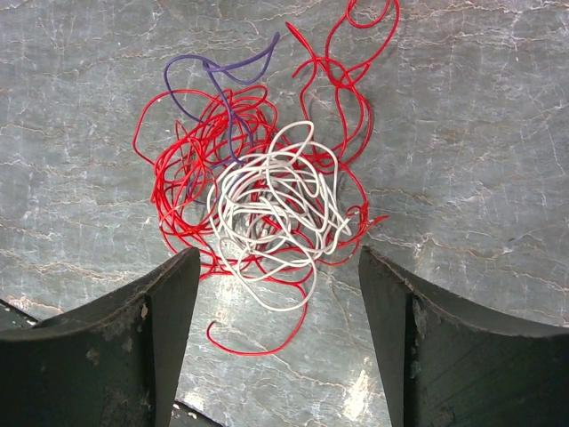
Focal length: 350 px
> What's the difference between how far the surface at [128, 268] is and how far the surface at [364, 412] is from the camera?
4.8 cm
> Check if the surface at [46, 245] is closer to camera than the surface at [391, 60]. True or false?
false
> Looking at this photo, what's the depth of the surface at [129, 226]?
28.2 cm
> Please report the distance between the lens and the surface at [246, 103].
25.5 cm
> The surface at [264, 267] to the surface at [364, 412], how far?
12.0 cm
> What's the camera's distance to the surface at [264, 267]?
25.3 cm
